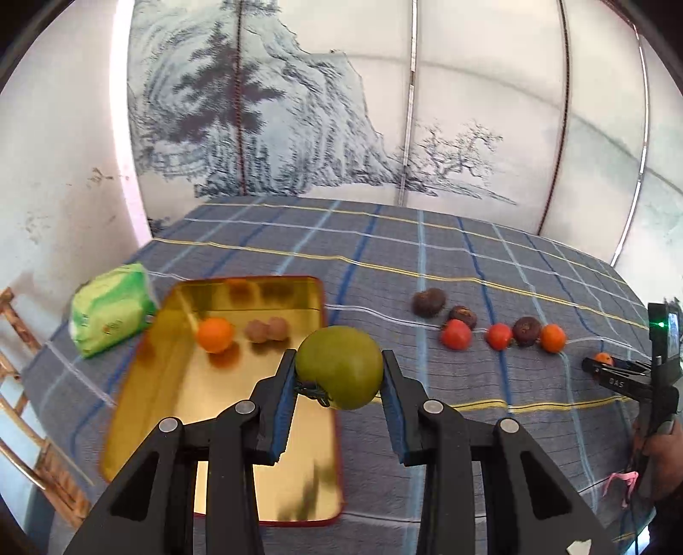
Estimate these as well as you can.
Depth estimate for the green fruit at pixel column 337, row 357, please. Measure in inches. 3.8 inches.
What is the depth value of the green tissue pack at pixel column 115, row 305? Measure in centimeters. 22.9 centimeters.
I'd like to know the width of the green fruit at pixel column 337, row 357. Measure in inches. 1.4 inches.
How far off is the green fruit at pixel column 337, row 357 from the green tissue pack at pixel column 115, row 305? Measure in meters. 0.299 meters.
